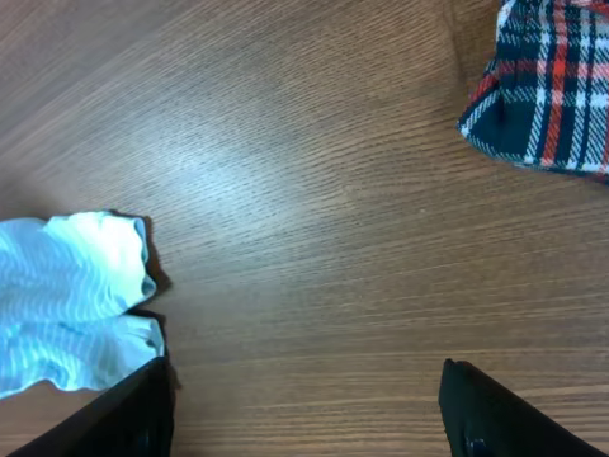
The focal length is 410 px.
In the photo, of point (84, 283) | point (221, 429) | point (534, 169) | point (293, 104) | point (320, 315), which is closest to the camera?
point (534, 169)

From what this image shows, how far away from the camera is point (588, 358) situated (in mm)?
198

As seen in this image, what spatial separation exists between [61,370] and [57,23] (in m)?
0.280

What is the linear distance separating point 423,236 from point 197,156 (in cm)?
15.7

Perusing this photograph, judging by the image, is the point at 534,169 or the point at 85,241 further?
the point at 85,241

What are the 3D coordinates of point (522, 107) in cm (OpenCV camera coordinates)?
(8.7, -4.8, 16.1)

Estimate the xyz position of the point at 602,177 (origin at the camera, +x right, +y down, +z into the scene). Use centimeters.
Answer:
(12.3, -2.1, 16.4)

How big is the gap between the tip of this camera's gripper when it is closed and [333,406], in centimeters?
19.6

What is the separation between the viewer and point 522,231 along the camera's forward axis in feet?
0.657

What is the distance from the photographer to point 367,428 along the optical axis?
0.863 feet

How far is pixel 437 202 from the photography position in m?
0.216

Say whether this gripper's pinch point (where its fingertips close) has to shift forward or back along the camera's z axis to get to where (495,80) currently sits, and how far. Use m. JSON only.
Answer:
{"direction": "forward", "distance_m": 0.075}

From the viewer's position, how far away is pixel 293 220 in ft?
0.839

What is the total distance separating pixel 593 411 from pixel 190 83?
29.6cm

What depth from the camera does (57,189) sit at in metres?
0.350

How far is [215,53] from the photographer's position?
0.257 metres

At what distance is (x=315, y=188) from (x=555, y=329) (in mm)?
147

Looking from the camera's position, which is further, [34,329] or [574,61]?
[34,329]

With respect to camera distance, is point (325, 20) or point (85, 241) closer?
point (325, 20)

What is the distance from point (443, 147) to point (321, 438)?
0.680 ft

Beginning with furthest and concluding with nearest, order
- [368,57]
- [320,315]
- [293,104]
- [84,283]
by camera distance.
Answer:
[84,283]
[320,315]
[293,104]
[368,57]

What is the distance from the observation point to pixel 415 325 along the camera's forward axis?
23.5cm

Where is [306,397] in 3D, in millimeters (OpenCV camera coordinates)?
(2, 115, 280)

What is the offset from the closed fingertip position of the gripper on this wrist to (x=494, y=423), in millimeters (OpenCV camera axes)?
(29, -1, -26)

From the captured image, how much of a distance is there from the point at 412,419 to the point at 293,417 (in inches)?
3.34

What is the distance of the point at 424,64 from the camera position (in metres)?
0.204

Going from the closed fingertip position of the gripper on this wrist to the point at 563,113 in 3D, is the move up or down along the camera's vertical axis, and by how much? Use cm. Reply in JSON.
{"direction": "up", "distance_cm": 8.0}
